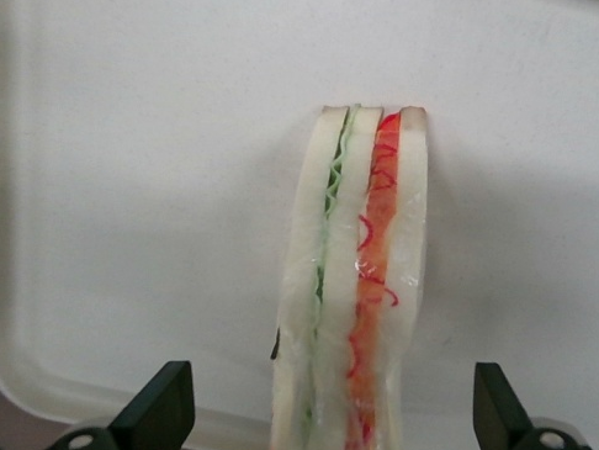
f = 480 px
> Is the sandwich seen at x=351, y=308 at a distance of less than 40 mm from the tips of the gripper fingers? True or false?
true
